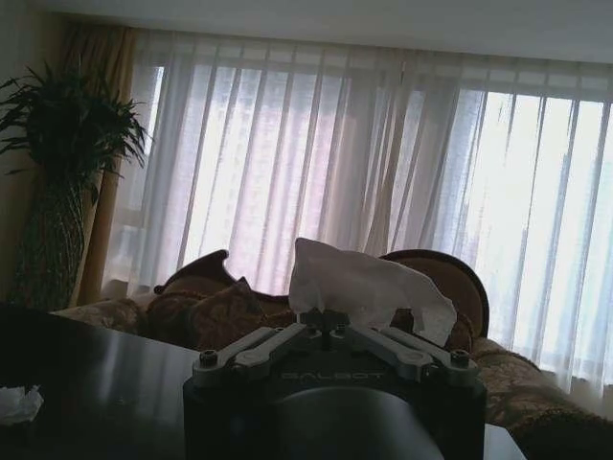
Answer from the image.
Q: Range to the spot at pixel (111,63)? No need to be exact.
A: 2.6 meters
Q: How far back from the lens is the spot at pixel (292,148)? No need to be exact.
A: 2.5 meters
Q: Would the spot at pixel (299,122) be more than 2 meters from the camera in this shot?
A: yes
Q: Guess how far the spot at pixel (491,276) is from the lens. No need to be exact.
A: 2.3 meters
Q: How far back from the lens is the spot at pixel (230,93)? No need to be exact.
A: 2.6 meters
